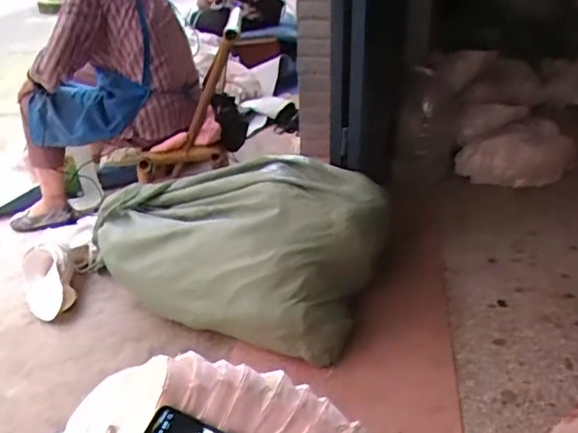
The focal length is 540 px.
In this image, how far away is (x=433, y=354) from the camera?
1.289 m

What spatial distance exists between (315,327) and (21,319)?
2.694ft

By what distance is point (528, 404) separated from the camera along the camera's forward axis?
3.703ft

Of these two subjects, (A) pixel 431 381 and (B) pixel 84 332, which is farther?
(B) pixel 84 332

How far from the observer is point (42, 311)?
1.501 m

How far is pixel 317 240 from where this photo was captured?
3.907ft

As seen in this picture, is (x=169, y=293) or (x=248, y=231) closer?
(x=248, y=231)

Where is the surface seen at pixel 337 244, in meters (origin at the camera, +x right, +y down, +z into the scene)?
(0.111, 0.063, 1.229)

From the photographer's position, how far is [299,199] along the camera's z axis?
1.241 m

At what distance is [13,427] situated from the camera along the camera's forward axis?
1.190m

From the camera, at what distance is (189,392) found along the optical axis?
0.599m

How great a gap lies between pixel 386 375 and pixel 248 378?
0.662m

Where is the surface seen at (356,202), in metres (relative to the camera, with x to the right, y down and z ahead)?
(0.161, -0.032, 1.279)

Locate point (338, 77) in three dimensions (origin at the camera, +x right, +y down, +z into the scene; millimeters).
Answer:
(114, -321, 1236)

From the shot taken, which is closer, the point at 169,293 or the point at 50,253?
the point at 169,293

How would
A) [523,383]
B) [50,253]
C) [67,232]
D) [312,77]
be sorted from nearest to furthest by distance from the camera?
1. [523,383]
2. [50,253]
3. [67,232]
4. [312,77]

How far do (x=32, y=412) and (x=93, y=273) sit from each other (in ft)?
1.644

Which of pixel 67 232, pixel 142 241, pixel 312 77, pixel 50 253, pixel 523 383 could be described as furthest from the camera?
pixel 312 77

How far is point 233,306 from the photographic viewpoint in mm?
1187

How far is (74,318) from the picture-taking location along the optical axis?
151.9cm

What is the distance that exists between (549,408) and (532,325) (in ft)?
0.868

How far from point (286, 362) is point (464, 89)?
1.566m

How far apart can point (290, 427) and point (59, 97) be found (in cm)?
146.1
